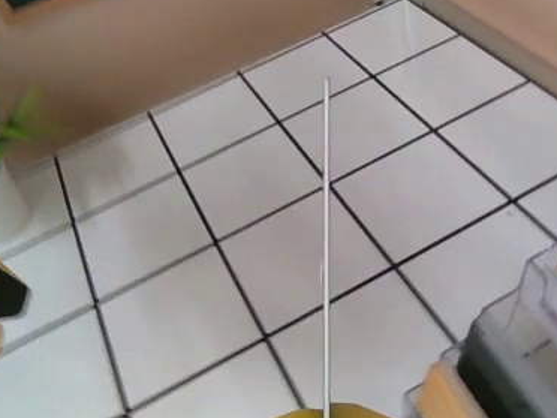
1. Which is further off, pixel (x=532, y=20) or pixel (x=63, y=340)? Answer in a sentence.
Comparing pixel (x=63, y=340) and pixel (x=532, y=20), the more distant object is pixel (x=532, y=20).
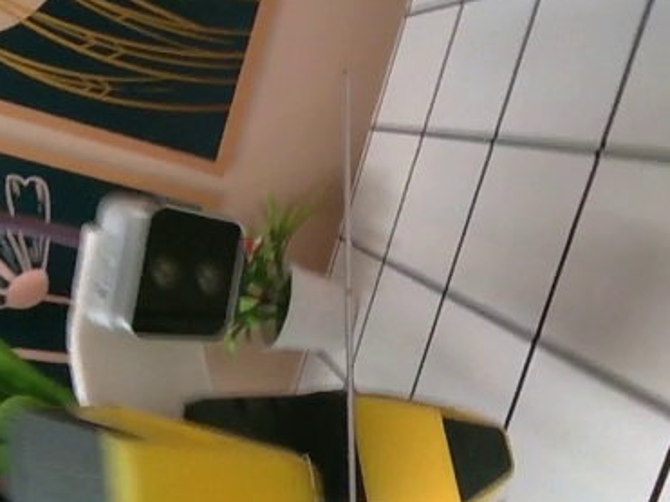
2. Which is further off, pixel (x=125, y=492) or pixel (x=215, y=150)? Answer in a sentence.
Comparing pixel (x=215, y=150) and pixel (x=125, y=492), the more distant object is pixel (x=215, y=150).
